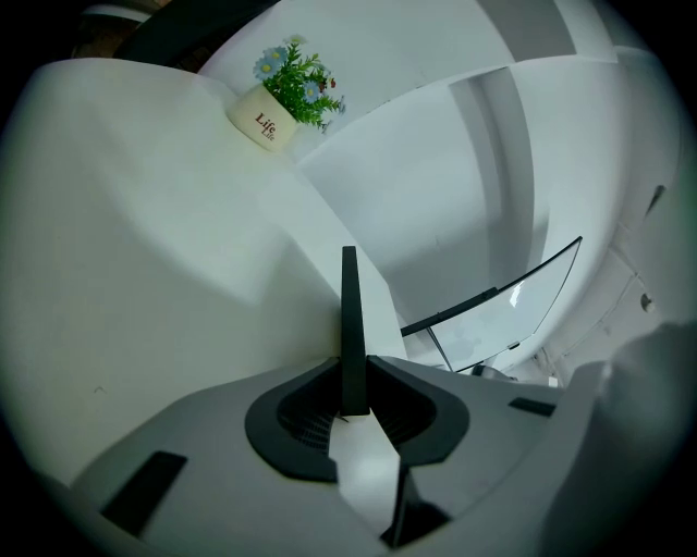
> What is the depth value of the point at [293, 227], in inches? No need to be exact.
8
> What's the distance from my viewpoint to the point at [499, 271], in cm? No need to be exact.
80
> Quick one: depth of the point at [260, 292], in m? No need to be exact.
0.12
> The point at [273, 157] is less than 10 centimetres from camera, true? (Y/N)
N.
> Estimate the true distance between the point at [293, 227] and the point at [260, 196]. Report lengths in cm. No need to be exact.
6
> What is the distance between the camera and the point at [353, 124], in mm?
393
